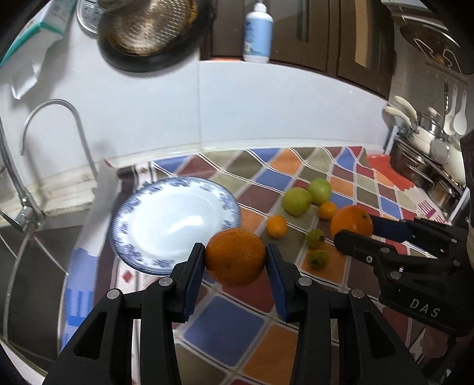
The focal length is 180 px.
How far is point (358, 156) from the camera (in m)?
0.486
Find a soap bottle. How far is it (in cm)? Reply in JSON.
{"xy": [255, 48], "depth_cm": 28.5}
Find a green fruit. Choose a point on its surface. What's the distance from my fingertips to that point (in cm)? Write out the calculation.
Where the fingertips would meet: pixel (234, 248), depth ~ 13.1 cm
Green fruit: pixel (296, 199), depth ~ 28.4 cm
Forward = object depth - fingertip depth = 28.4 - 13.1 = 15.3 cm
Right of the fingertips ~ 10.1 cm
Down from the fingertips ~ -3.7 cm
Total distance = sqrt(forward**2 + right**2 + down**2) = sqrt(15.3**2 + 10.1**2 + (-3.7)**2) = 18.7 cm
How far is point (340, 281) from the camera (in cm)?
20.7
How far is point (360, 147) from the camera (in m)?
0.488
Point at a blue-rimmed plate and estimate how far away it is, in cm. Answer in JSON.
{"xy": [157, 227], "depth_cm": 27.4}
